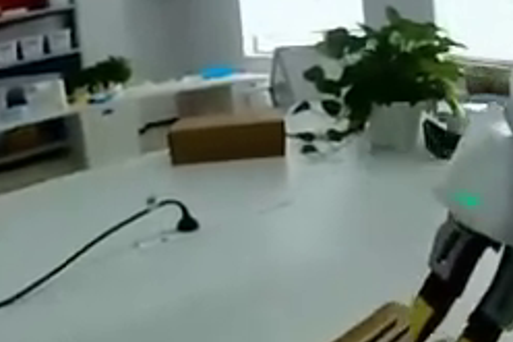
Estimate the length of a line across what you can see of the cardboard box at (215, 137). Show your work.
Actual size ≈ 29.7 cm
Opposite edges: (168, 142), (283, 132)
Size in the image = sqrt((283 - 168)^2 + (142 - 132)^2) = 115 px
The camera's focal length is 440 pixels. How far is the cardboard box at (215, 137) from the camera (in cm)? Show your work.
Distance = focal length * actual size / size in the image = 440 * 29.7 / 115 = 113.6 cm
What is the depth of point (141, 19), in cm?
560.5
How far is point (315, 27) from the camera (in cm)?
365.5
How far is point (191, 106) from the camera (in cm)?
421.8
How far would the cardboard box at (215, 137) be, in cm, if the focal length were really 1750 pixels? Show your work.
Distance = focal length * actual size / size in the image = 1750 * 29.7 / 115 = 452.0 cm
